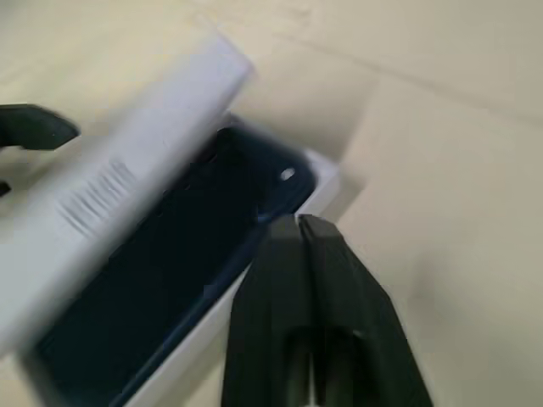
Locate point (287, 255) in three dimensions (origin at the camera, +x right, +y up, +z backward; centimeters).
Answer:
(0.4, -1.1, -7.1)

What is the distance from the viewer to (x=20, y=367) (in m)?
0.15

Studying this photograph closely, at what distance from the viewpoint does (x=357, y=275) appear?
67mm

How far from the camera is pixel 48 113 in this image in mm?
228

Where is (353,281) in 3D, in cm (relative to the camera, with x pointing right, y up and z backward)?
(1.7, -1.5, -6.5)

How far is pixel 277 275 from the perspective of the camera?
6.7cm

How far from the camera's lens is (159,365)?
0.14 meters

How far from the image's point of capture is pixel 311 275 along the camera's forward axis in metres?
0.07

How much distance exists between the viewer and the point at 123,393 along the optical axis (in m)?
0.13

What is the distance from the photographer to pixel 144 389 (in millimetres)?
134

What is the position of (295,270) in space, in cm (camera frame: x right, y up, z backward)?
(0.6, -1.4, -6.8)

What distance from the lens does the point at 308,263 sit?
7.1 cm
